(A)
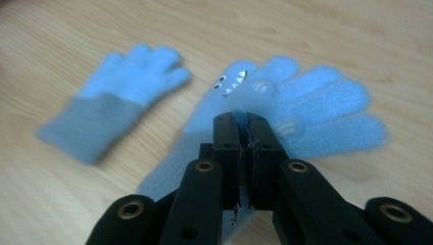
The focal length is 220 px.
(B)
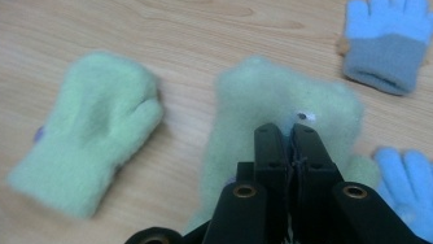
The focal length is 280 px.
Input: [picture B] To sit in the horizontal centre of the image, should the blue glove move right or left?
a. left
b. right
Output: a
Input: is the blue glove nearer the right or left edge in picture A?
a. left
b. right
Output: a
